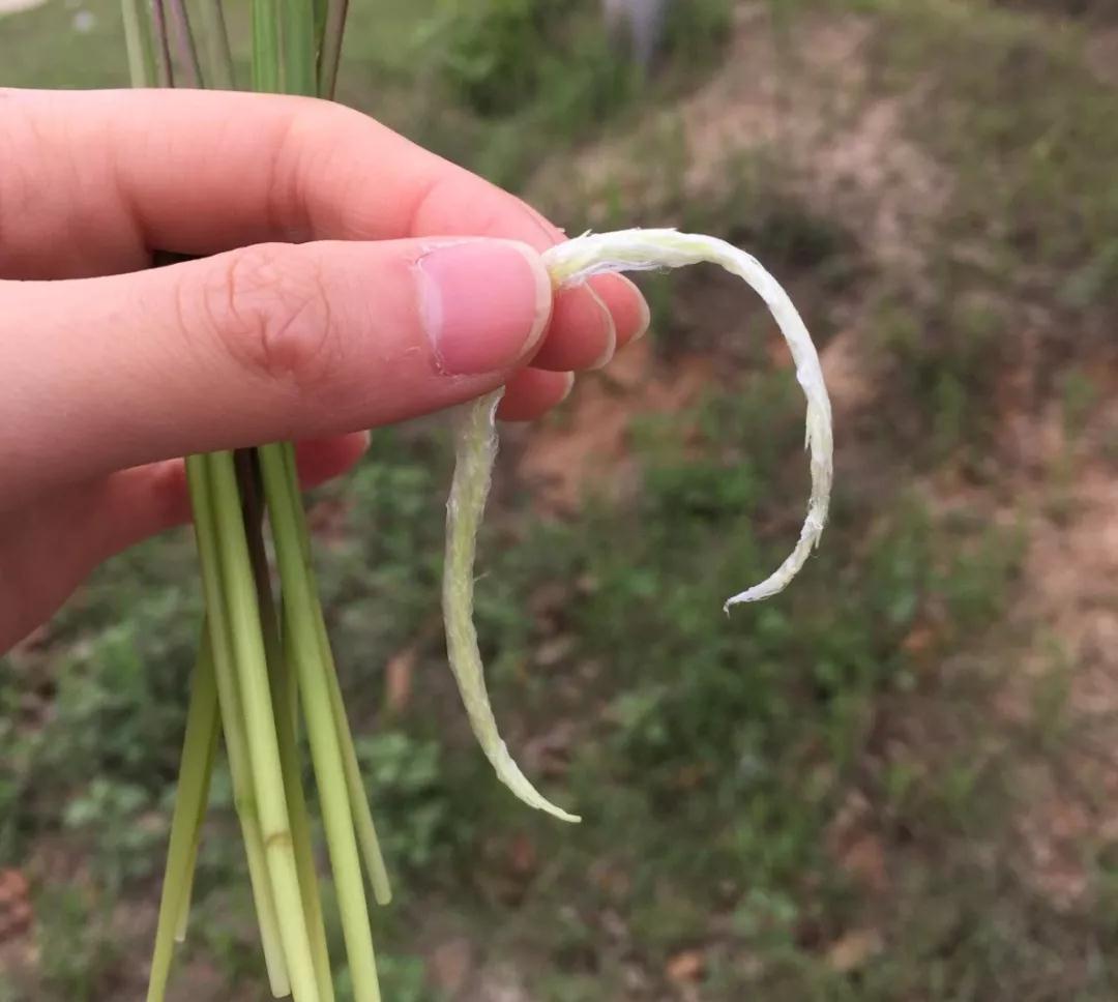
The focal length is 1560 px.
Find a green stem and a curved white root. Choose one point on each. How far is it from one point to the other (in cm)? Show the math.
Green stem: at (336, 700), depth ≈ 17.1 cm
Curved white root: at (483, 458), depth ≈ 15.6 cm
Offset across the image ≈ 3.1 cm
Depth offset = 17.1 - 15.6 = 1.5 cm
Straight-line distance = sqrt(offset across the image^2 + depth offset^2) = sqrt(3.1^2 + 1.5^2) = 3.4 cm
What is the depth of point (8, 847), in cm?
24.7
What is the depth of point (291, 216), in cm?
18.7
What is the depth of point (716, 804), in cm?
24.2
